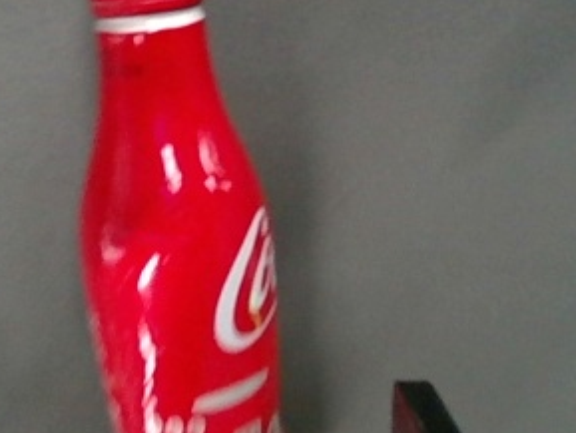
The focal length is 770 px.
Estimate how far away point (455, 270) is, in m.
0.241
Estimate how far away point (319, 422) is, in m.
0.248
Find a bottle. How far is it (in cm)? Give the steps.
Location: (178, 236)
Edges: (84, 281), (274, 263)
Size in pixels = √((274 − 84)² + (281 − 263)²) = 191 px
Real size ≈ 4.6 cm
Distance = focal length × real size / size in pixels = 770 × 4.6 / 191 = 18.5 cm
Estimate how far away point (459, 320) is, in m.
0.245
